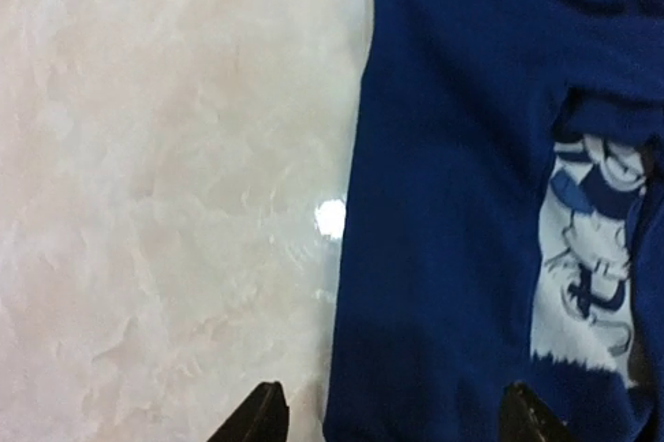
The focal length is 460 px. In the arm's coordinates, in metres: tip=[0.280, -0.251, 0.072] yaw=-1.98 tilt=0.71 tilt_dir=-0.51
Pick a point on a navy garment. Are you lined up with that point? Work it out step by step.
Navy garment: at (563, 202)
Going straight down, the gripper lands at: (377, 365)
Offset right in the image ≈ 0.072 m
Offset up in the image ≈ 0.060 m
Image right, in the arm's axes = (cos(yaw), sin(yaw)) = (cos(-1.98), sin(-1.98)) = (-0.398, -0.917)
Image up, in the arm's axes = (-sin(yaw), cos(yaw)) = (0.917, -0.398)
Move = offset right × image right + offset up × image up = 0.072 × (-0.398, -0.917) + 0.060 × (0.917, -0.398) = (0.026, -0.090) m
Target = tip + move = (0.280, -0.251) + (0.026, -0.090) = (0.306, -0.341) m
Distance to move = √(0.026² + (-0.090)²) = 0.094 m
Lined up (within 0.02 m)? 0.094 ≥ 0.02, so no
